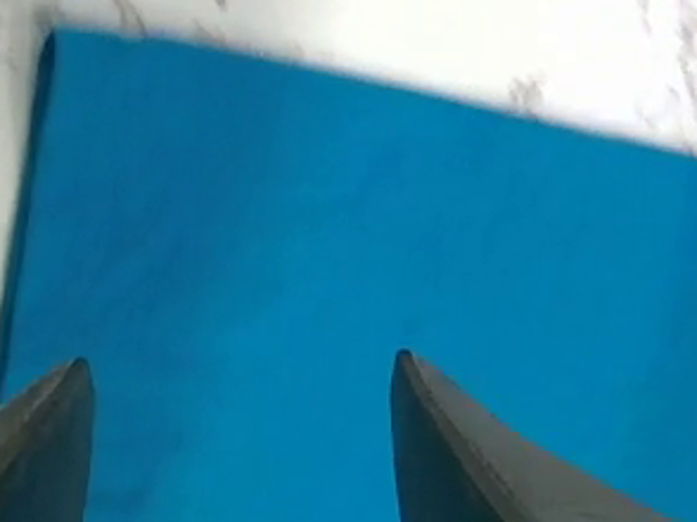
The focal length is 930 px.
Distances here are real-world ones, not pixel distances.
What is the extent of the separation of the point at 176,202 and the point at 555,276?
145 millimetres

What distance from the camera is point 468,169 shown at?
300 millimetres

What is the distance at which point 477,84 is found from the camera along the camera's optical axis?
11.60 inches

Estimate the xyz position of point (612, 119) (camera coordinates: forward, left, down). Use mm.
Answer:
(327, -89, -48)

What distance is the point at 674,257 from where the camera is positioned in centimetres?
35.9

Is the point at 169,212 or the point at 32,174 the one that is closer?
the point at 32,174

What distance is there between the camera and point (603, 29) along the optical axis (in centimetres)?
31.4

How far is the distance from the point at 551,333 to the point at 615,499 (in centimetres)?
25.0

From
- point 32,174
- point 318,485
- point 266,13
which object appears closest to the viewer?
point 32,174

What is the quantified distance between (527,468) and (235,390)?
18.8 centimetres

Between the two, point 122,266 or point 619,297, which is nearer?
point 122,266

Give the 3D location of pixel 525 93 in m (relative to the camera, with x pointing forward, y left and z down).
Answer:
(0.305, -0.056, -0.053)

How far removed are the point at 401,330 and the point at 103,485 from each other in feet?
0.349

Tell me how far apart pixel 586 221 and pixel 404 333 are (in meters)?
0.078

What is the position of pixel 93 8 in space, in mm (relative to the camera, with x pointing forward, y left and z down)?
(228, 64, -63)

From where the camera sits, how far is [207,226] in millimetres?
259

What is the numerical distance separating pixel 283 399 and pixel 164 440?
4.0 centimetres

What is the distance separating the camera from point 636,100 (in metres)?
0.331

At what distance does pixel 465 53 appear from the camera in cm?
28.9

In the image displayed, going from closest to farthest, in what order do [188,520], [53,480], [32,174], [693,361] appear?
[53,480]
[32,174]
[188,520]
[693,361]

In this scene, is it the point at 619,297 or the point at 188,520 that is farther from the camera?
the point at 619,297

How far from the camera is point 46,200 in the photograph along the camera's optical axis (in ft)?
0.763

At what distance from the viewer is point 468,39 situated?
0.288 m
